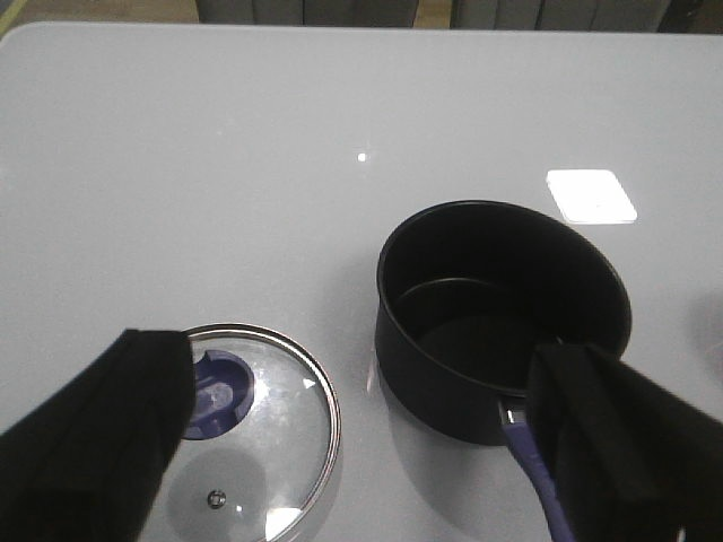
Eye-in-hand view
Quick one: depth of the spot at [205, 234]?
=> The spot at [205, 234] sits about 50.4 cm away.
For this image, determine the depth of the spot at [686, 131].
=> It's 68.2 cm away.
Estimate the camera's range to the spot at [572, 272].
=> It's about 41.2 cm away.
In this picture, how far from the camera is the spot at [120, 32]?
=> Depth: 74.7 cm.
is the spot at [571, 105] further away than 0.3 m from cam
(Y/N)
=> Y
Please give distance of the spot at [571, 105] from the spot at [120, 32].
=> It's about 59.9 cm.
